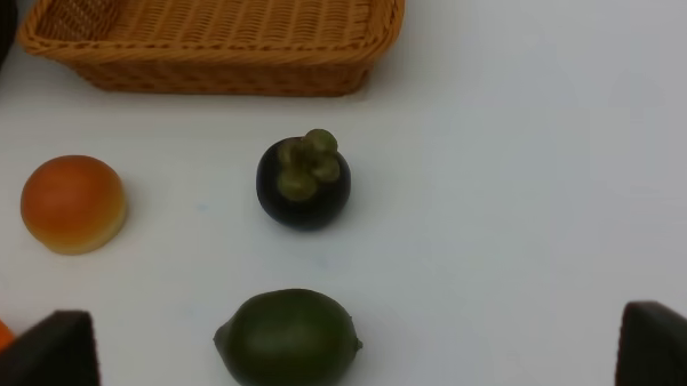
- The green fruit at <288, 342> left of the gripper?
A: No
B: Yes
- B
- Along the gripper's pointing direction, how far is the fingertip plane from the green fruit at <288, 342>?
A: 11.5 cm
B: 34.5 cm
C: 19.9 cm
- C
